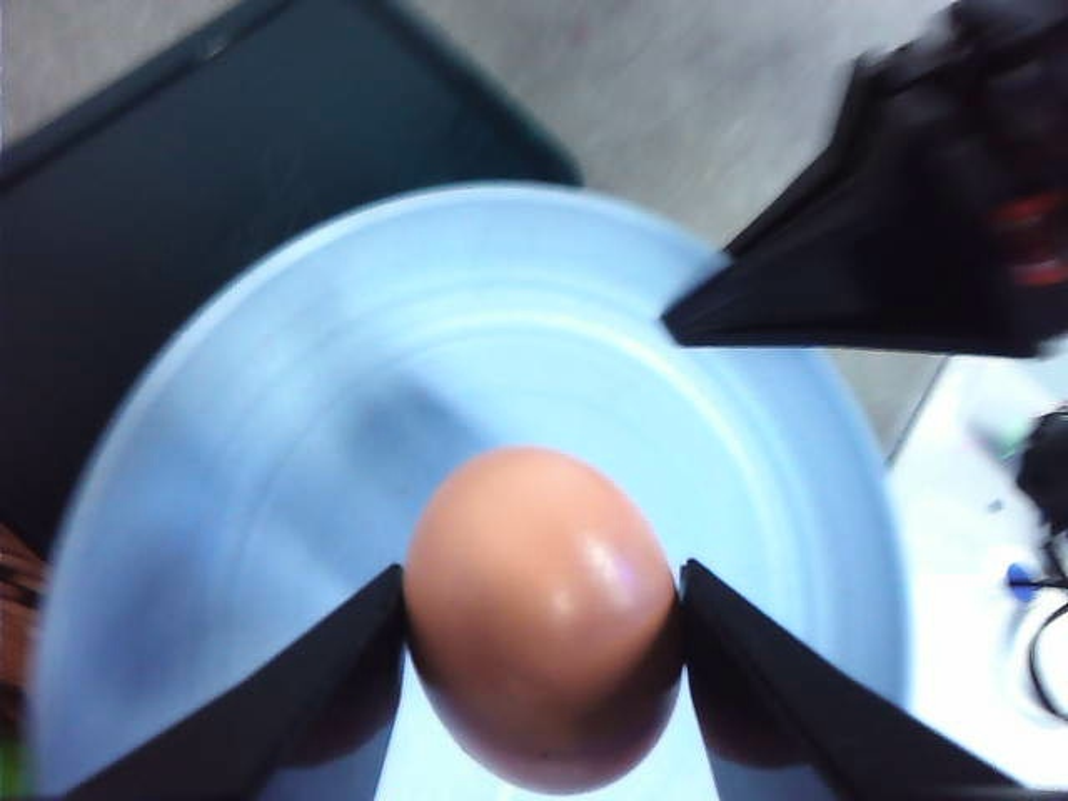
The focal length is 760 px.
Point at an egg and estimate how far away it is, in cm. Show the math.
Position in the image: (543, 601)
Edges: (410, 633), (677, 605)
Span in pixels = √((677 - 410)² + (633 - 605)²) = 268 px
Real span ≈ 3.9 cm
Distance = focal length · real span / span in pixels = 760 · 3.9 / 268 = 11.1 cm
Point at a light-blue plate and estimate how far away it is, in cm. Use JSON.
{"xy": [431, 329], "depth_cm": 18.7}
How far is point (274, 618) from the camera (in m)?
0.170
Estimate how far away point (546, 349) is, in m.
0.201
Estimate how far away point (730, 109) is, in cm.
40.5
